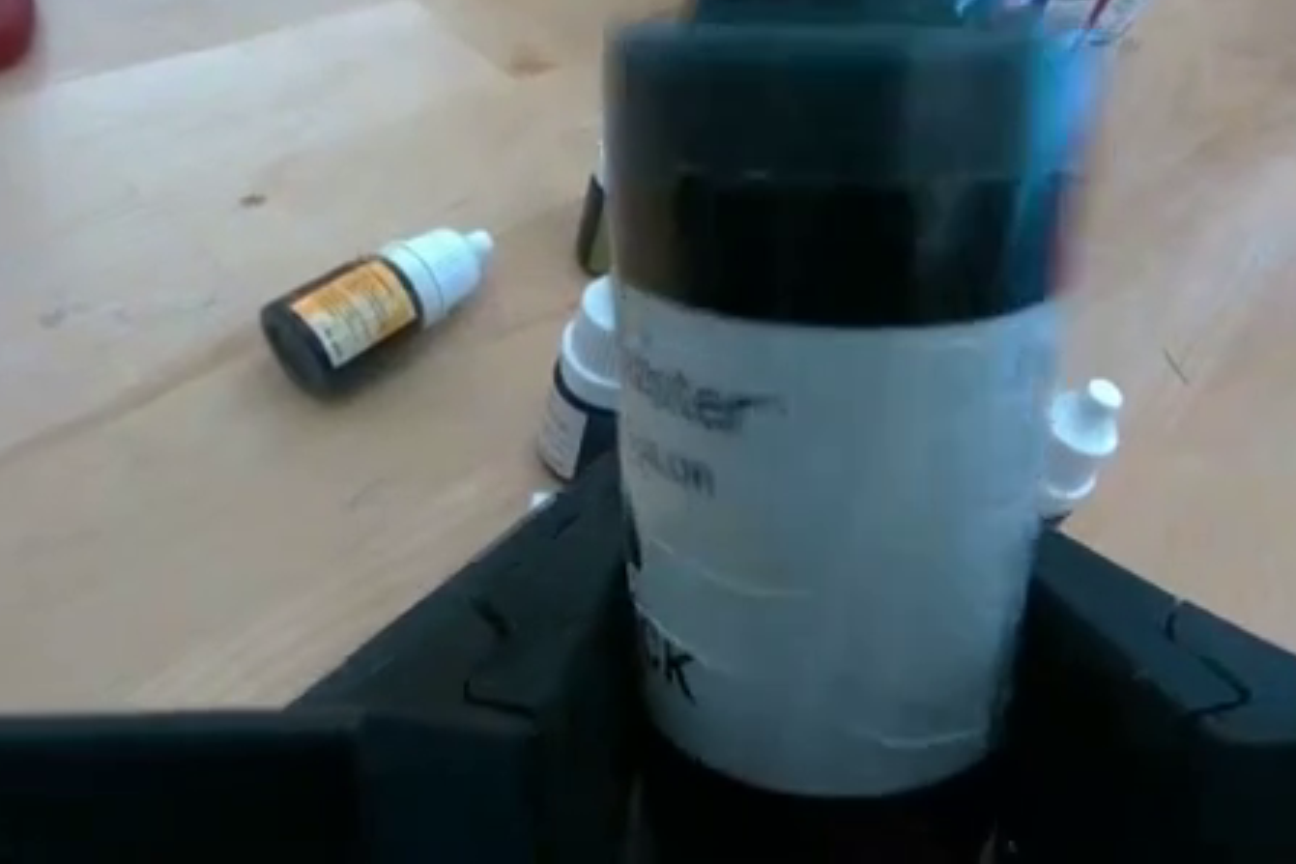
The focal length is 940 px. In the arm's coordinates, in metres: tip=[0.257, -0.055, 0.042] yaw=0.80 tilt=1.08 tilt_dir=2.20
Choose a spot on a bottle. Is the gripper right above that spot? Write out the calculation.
Bottle: at (827, 343)
Spot straight below the gripper: (661, 695)
Error right in the picture ≈ -0.018 m (measured in the arm's xy plane; from this camera angle, the point appears right of the landing spot)
Error up in the picture ≈ -0.020 m (measured in the arm's xy plane; from this camera angle, the point appears above the landing spot)
Picture right, in the arm's axes = (cos(yaw), sin(yaw)) = (cos(0.80), sin(0.80)) = (0.697, 0.717)
Picture up, in the arm's axes = (-sin(yaw), cos(yaw)) = (-0.717, 0.697)
Move = error right × picture right + error up × picture up = -0.018 × (0.697, 0.717) + (-0.020) × (-0.717, 0.697) = (0.002, -0.027) m
Goal = tip + move = (0.257, -0.055) + (0.002, -0.027) = (0.259, -0.082) m
Length of the move = √(0.002² + (-0.027)²) = 0.027 m
Lined up (within 0.02 m)? 0.027 ≥ 0.02, so no
